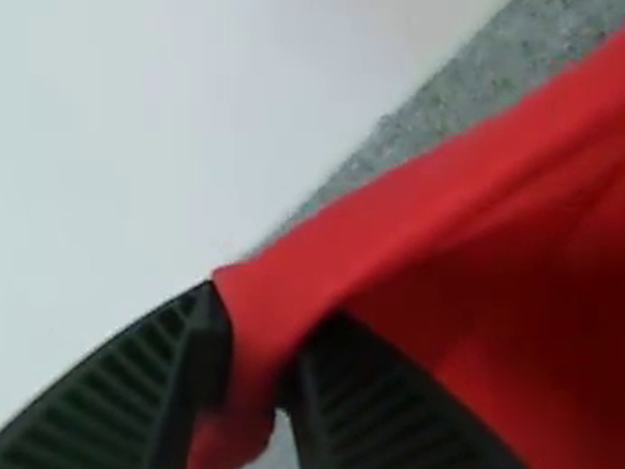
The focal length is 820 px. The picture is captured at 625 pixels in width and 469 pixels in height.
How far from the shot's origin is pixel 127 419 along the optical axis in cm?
10.1

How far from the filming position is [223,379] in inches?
5.01

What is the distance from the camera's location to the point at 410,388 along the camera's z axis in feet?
0.36

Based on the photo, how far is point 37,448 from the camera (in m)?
0.10

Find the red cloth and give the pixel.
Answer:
(615, 251)

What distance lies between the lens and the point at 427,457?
97 mm

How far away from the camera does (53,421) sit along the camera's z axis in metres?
0.10

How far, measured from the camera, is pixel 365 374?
0.11 metres

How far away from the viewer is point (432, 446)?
9.8cm
